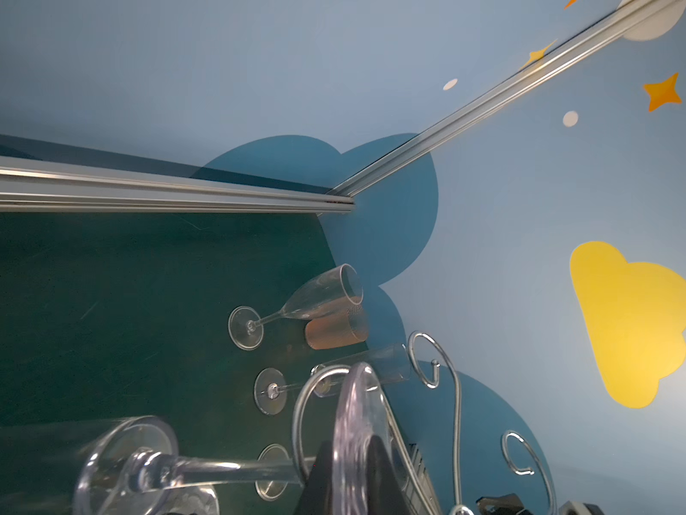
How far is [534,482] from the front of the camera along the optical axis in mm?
698

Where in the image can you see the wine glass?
(357, 423)

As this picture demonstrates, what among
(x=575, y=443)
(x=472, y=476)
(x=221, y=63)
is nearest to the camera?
(x=221, y=63)

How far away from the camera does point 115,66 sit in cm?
24.1

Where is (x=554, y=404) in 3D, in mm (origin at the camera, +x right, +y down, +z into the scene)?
(518, 336, 659)

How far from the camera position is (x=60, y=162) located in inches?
11.94

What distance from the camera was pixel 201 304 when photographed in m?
0.418

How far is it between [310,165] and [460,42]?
311mm

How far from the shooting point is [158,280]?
0.381m

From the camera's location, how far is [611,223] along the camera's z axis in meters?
0.582

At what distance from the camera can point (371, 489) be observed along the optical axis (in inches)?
2.73

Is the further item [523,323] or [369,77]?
[523,323]

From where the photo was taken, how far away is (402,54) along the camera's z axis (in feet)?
1.257

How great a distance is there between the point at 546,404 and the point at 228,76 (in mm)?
872

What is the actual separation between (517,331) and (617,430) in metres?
0.293

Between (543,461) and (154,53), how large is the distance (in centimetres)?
102.1

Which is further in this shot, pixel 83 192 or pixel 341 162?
pixel 341 162

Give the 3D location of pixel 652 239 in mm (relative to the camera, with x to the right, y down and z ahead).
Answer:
(610, -33, 557)
